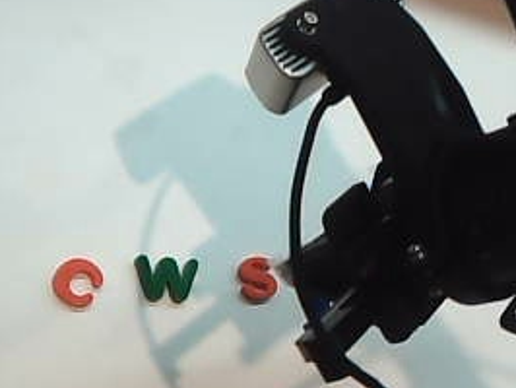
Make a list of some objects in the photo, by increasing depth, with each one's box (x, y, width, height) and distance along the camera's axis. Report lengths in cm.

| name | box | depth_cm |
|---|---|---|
| red letter c | [52, 258, 53, 52] | 44.0 |
| green letter w | [134, 254, 66, 49] | 45.8 |

